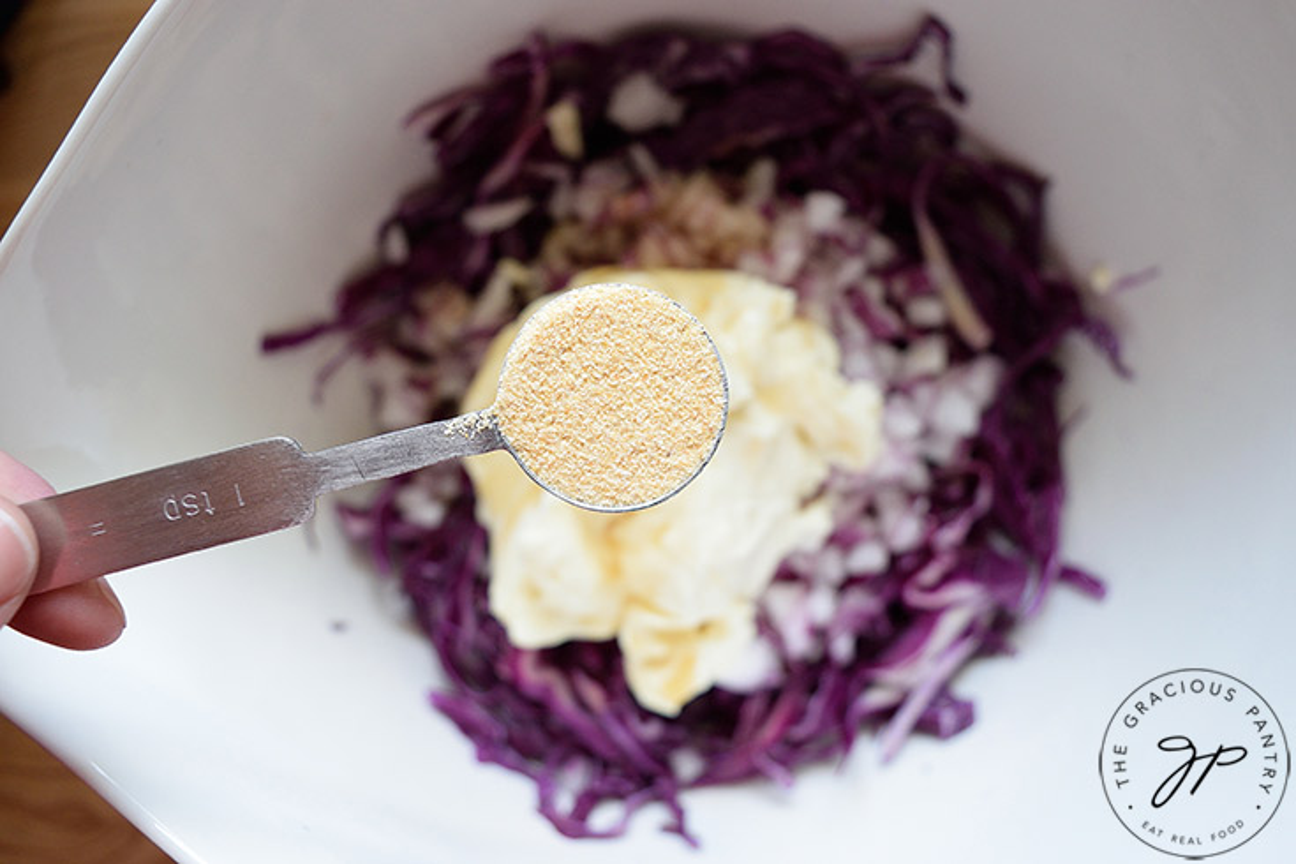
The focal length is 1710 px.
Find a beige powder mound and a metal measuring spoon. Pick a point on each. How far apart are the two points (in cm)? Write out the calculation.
Beige powder mound: pixel (612, 397), depth ≈ 22.3 cm
Metal measuring spoon: pixel (256, 496), depth ≈ 21.2 cm
Offset in the image plane ≈ 4.6 cm
Depth offset = 22.3 − 21.2 = 1.1 cm
Straight-line distance = √(offset in the image plane² + depth offset²) = √(4.6² + 1.1²) = 4.7 cm
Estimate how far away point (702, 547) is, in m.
0.261
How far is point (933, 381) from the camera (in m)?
0.285
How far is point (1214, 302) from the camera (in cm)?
25.2
